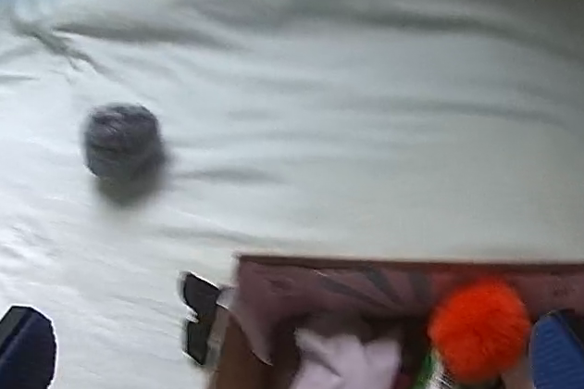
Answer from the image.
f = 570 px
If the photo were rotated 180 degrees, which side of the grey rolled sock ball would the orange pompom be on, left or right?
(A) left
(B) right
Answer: (A)
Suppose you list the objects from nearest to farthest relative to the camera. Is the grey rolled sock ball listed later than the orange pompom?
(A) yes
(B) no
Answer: (A)
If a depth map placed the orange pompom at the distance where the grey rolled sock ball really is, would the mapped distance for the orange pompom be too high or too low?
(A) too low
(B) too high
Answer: (B)
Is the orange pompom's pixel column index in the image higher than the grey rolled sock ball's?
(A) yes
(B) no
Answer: (A)
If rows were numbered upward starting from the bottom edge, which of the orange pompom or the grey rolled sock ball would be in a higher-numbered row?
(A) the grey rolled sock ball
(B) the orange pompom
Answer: (A)
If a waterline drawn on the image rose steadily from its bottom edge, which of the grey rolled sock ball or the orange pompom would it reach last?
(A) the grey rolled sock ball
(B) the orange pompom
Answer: (A)
